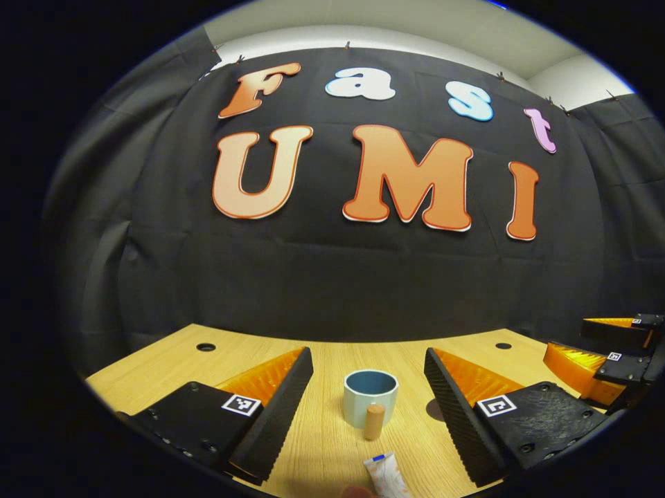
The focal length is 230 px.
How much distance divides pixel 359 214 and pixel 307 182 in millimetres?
177

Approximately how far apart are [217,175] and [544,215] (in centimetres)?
115.3

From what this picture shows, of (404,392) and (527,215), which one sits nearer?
(404,392)

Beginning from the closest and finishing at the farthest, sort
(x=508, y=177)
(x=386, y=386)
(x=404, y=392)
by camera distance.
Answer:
(x=386, y=386)
(x=404, y=392)
(x=508, y=177)

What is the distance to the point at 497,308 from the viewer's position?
22.54 inches

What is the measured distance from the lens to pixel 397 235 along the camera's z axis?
1.911ft

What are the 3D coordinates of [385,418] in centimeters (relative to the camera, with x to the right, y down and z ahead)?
(7.0, 30.7, 24.6)

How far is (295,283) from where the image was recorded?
61.7cm

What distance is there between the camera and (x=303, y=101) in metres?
0.57

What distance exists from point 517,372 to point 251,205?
2.973ft

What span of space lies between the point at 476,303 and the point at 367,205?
0.49 meters

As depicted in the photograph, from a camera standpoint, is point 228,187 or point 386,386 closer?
point 386,386

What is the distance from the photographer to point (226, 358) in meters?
0.47

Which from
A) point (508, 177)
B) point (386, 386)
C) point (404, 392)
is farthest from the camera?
point (508, 177)

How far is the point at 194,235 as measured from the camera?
2.068ft

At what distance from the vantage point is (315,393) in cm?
37.0

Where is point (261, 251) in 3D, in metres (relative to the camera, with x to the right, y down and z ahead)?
(-0.206, 0.007, 0.617)

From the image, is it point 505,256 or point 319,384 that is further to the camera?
point 505,256

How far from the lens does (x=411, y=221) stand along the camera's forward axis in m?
0.58

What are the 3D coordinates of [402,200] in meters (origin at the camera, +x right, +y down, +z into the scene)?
(0.189, -0.154, 0.570)

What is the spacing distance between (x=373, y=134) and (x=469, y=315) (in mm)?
707

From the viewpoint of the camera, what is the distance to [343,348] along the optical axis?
0.59 m

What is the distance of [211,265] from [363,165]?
22.47 inches
